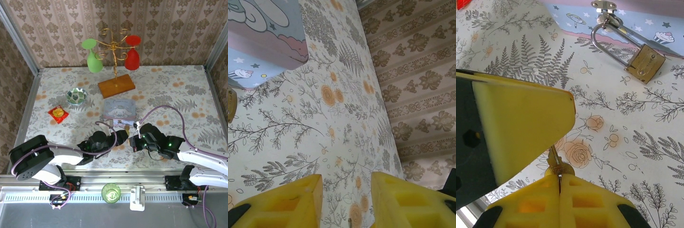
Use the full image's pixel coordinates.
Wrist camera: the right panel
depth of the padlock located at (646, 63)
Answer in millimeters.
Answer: 179 mm
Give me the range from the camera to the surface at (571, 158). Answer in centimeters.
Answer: 20.5 cm
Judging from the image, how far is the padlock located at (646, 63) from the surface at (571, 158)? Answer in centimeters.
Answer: 12.3 cm
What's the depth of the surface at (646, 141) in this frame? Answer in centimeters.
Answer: 18.0 cm
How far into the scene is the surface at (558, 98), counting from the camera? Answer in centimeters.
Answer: 7.4 cm
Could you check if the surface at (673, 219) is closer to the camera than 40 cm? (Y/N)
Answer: Y
